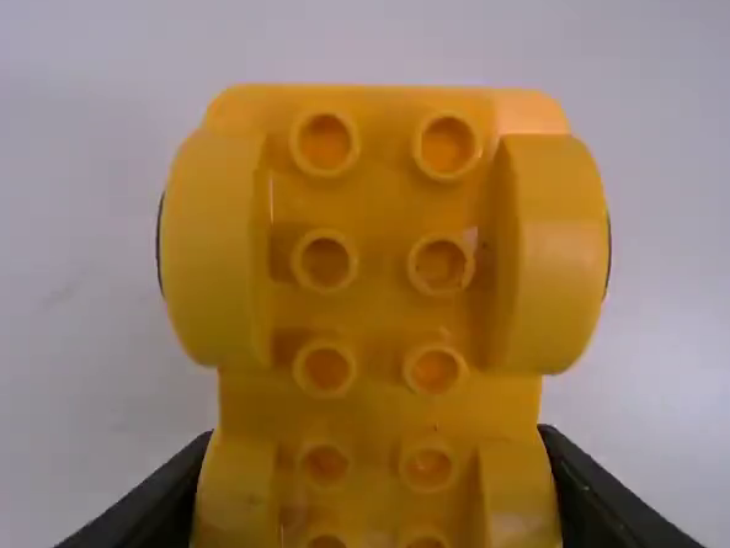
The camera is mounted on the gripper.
The distance between the lens and the surface at x=634, y=432 is 0.164m.
The distance from the camera to the surface at x=477, y=377 is 0.074m.
From the viewpoint of this photo, the surface at x=319, y=100 is 0.068m away.
